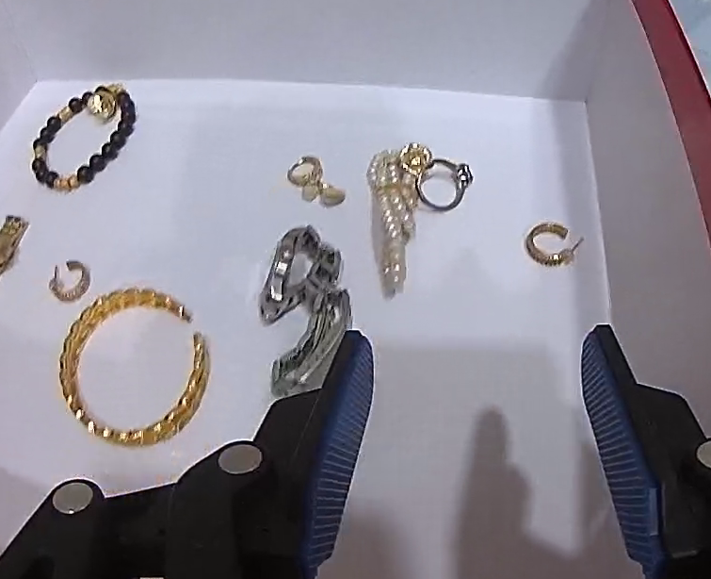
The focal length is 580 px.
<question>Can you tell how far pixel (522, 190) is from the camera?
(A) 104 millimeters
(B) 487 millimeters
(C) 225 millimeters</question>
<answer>(C)</answer>
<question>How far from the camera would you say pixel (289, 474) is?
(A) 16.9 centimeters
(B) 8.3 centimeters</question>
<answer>(B)</answer>
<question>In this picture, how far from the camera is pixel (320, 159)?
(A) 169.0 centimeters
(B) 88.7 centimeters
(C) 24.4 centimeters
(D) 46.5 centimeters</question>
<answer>(C)</answer>
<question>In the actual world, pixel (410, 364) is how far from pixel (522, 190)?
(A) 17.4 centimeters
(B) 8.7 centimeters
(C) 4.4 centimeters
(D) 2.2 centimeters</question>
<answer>(B)</answer>
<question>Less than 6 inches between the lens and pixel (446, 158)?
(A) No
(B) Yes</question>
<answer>(A)</answer>
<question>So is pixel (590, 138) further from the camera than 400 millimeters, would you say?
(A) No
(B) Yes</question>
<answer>(A)</answer>
